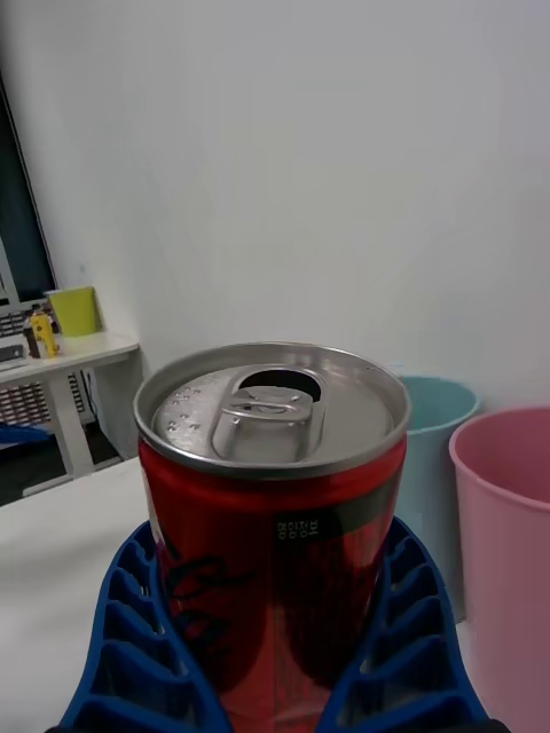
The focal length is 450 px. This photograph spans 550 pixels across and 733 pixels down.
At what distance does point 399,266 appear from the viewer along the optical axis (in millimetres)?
522

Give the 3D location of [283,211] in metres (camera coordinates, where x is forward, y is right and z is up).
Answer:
(0.689, 0.020, 0.243)

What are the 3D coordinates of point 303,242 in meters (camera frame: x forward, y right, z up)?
(0.667, 0.049, 0.189)

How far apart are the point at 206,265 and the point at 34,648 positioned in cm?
73.6

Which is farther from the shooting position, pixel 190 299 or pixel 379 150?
pixel 190 299

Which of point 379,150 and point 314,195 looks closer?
point 379,150

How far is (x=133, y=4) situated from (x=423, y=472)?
3.638ft

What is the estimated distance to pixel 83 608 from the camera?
54.5 cm

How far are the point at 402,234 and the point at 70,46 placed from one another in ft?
4.85

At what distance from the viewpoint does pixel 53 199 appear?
243.9 centimetres

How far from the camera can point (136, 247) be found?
1374 millimetres

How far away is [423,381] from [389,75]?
0.33 meters

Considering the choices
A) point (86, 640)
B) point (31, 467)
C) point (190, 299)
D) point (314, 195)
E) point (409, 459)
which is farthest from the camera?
point (31, 467)

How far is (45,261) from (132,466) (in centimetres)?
301.2

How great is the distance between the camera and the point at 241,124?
2.359 ft

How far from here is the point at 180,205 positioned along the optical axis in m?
1.02

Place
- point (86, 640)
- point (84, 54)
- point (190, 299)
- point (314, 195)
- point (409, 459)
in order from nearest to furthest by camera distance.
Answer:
point (409, 459) < point (86, 640) < point (314, 195) < point (190, 299) < point (84, 54)

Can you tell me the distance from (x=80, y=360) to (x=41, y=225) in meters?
2.18

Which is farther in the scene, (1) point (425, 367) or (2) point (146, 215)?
(2) point (146, 215)

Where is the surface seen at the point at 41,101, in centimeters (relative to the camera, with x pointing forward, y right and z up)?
(197.7, -101.5, 119.6)

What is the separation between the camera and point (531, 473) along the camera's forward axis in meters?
0.39

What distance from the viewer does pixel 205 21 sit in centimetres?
72.4

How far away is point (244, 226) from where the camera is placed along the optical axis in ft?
2.63
